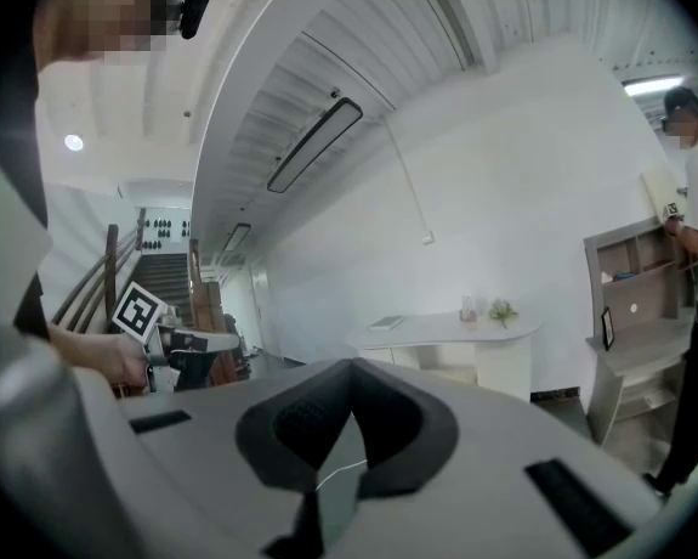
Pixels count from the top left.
Determine whether the table seen at (449, 331) is positioned farther from the camera than the surface at (304, 360). Yes or no?
Answer: no
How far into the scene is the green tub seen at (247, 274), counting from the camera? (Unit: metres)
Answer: not in frame
